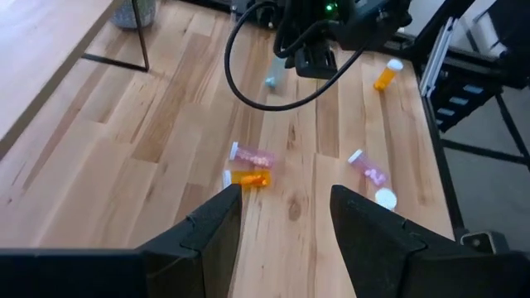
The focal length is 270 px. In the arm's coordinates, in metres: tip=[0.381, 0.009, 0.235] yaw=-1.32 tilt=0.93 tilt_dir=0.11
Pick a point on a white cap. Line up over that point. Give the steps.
White cap: at (385, 197)
Where the gripper would land: (238, 280)
Offset right in the picture ~ 0.179 m
Offset up in the picture ~ 0.094 m
Picture right, in the arm's axes = (cos(yaw), sin(yaw)) = (cos(-1.32), sin(-1.32)) = (0.248, -0.969)
Picture up, in the arm's axes = (-sin(yaw), cos(yaw)) = (0.969, 0.248)
Move = offset right * picture right + offset up * picture up = 0.179 * (0.248, -0.969) + 0.094 * (0.969, 0.248) = (0.135, -0.150) m
New position = tip + move = (0.381, 0.009) + (0.135, -0.150) = (0.516, -0.141) m
Length of the move = sqrt(0.135**2 + (-0.150)**2) = 0.202 m
Lined up to begin with (within 0.02 m)? 0.202 >= 0.02, so no
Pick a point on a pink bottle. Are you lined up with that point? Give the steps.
Pink bottle: at (243, 154)
Where the gripper would land: (238, 280)
Offset right in the picture ~ -0.001 m
Offset up in the picture ~ 0.172 m
Picture right, in the arm's axes = (cos(yaw), sin(yaw)) = (cos(-1.32), sin(-1.32)) = (0.248, -0.969)
Picture up, in the arm's axes = (-sin(yaw), cos(yaw)) = (0.969, 0.248)
Move = offset right * picture right + offset up * picture up = -0.001 * (0.248, -0.969) + 0.172 * (0.969, 0.248) = (0.166, 0.044) m
New position = tip + move = (0.381, 0.009) + (0.166, 0.044) = (0.547, 0.053) m
Length of the move = sqrt(0.166**2 + 0.044**2) = 0.172 m
Lined up (within 0.02 m)? 0.172 >= 0.02, so no
